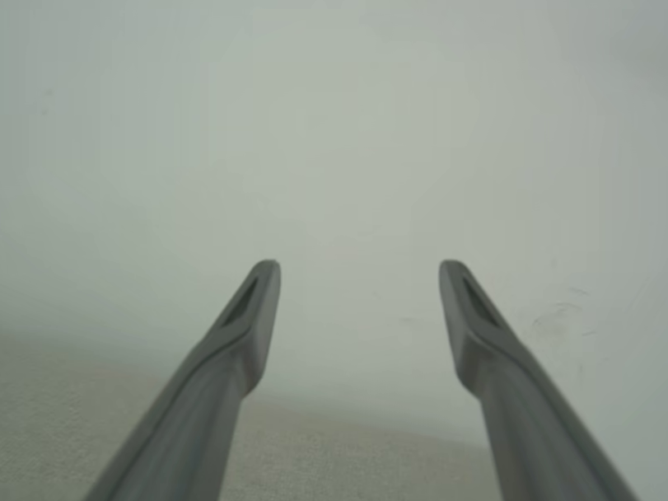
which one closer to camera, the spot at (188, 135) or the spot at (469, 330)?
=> the spot at (469, 330)
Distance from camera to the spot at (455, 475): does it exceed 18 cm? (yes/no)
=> yes
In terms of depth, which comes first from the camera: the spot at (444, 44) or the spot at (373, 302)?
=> the spot at (444, 44)
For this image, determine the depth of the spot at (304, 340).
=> 59.2 cm
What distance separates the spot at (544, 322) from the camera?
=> 53.7 cm
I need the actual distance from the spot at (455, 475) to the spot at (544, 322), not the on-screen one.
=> 25.7 cm
